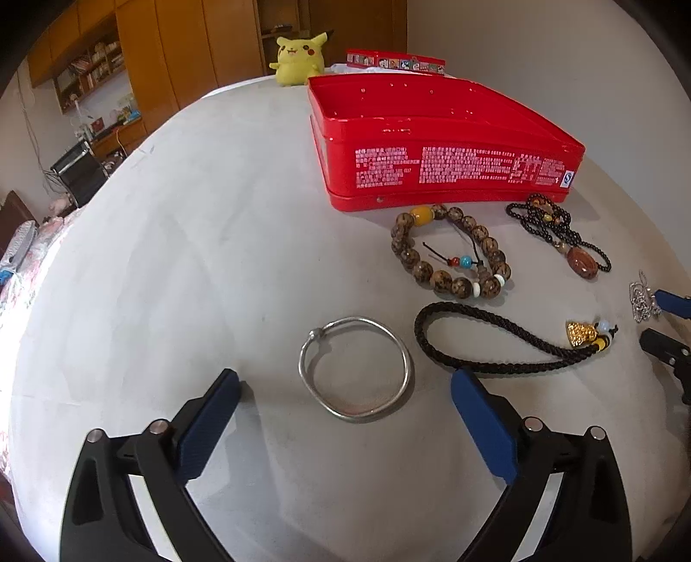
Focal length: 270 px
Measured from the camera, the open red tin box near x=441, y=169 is 15.7 cm away.
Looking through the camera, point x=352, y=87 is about 27.1 cm away.
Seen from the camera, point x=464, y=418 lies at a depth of 8.9 cm.
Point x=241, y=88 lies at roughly 62.0 cm from the camera.
